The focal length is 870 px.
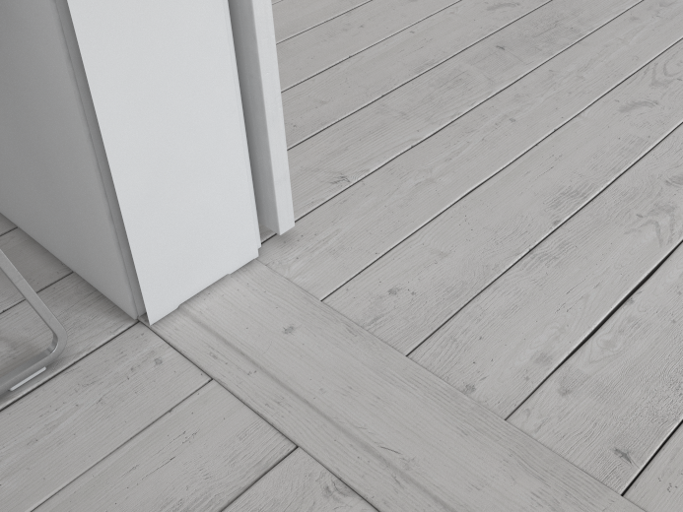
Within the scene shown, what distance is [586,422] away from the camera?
114 centimetres

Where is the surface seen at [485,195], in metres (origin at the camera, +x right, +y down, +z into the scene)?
(0.25, -0.11, 1.52)

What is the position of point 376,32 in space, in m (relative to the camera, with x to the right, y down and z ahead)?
(0.08, -0.53, 2.03)

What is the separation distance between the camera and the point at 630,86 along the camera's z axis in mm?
1790

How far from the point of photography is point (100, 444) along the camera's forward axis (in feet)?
3.80

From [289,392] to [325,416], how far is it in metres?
0.07

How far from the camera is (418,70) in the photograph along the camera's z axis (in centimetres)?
188

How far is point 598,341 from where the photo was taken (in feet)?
4.08

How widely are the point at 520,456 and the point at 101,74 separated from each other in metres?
0.70

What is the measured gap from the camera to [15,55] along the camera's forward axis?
3.80 ft

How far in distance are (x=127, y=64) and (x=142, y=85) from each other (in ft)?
0.12

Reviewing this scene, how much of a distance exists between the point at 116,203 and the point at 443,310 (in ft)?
1.63

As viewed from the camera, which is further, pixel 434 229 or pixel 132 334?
pixel 434 229

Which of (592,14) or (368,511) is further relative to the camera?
(592,14)

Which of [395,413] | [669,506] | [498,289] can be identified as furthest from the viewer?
[498,289]

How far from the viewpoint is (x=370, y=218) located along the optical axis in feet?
4.89

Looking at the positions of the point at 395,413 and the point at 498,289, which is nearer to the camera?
the point at 395,413

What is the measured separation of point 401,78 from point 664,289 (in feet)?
2.58

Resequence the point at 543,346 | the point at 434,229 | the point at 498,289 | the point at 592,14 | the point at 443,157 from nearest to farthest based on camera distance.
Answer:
the point at 543,346 → the point at 498,289 → the point at 434,229 → the point at 443,157 → the point at 592,14

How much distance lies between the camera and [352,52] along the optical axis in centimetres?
196

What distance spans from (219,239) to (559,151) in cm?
68

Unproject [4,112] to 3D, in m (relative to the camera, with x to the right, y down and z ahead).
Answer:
(-0.49, -0.21, 1.29)

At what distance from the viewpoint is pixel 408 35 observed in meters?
2.01
